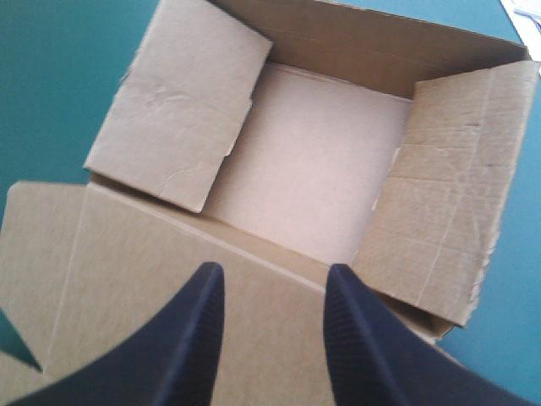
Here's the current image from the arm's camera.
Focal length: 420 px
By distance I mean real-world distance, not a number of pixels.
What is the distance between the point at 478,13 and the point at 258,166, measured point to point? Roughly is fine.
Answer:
25 cm.
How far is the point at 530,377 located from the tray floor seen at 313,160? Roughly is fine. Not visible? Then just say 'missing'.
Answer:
24 cm.
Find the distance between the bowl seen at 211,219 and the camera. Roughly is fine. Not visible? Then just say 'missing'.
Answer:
missing
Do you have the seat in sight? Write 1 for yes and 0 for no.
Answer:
0
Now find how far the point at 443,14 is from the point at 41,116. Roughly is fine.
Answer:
45 cm.
